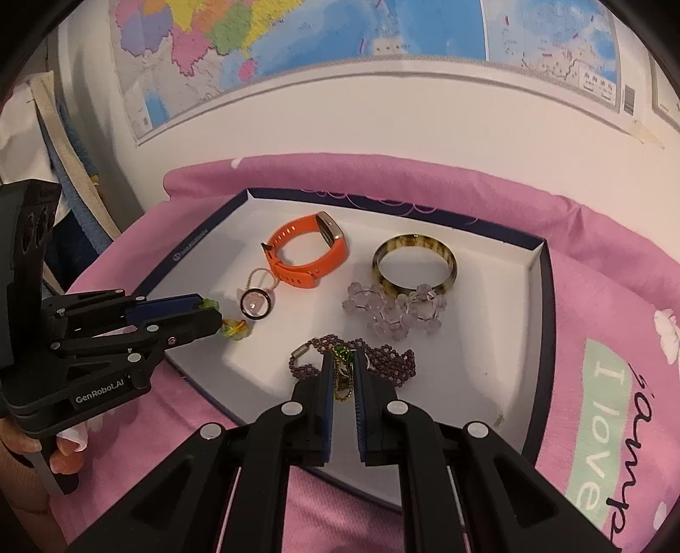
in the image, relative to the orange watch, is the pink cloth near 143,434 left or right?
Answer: left
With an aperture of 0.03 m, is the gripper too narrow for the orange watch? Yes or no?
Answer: Yes
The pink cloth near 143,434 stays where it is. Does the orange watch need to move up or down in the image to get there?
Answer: down
